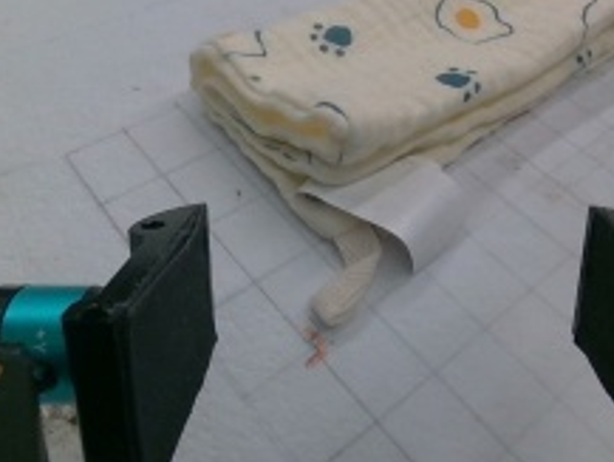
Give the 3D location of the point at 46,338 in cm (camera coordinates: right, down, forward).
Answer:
(-3.2, 1.3, 7.7)

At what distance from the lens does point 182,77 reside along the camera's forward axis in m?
0.217

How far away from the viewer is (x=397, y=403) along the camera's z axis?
14.7 centimetres

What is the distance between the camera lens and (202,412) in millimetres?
144

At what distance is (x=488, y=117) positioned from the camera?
19.7cm

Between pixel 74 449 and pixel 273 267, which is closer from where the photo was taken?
pixel 74 449

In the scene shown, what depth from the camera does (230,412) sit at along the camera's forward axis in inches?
5.67

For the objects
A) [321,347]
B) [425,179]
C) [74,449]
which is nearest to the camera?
[74,449]

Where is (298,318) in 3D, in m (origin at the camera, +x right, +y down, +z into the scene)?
(-0.002, 0.023, 0.160)

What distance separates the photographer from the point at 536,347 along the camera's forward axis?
0.520ft

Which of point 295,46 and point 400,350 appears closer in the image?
point 400,350

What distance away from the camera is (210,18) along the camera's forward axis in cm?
24.0

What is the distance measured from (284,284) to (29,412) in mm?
107

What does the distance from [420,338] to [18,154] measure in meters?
0.131

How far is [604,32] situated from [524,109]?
0.049 meters

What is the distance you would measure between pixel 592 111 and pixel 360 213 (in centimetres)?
11.2

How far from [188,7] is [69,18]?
4.5 centimetres

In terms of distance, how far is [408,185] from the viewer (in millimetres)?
174

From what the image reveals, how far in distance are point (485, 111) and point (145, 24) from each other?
13.2cm

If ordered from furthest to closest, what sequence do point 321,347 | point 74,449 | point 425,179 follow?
1. point 425,179
2. point 321,347
3. point 74,449

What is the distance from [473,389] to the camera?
5.92 inches

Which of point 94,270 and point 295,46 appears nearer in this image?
point 94,270

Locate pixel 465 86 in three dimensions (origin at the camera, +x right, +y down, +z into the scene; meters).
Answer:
(0.048, -0.043, 0.182)
